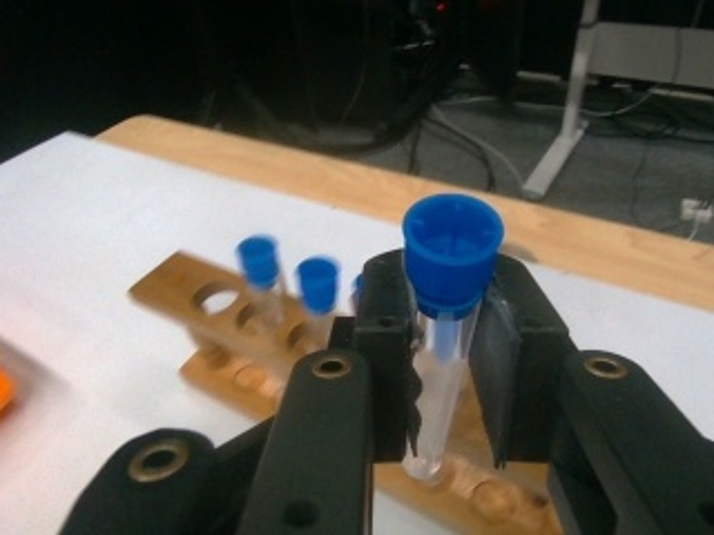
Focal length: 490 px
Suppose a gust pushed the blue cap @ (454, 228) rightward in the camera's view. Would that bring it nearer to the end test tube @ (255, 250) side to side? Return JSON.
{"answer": "no"}
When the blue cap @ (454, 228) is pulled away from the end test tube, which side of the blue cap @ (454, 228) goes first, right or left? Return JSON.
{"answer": "right"}
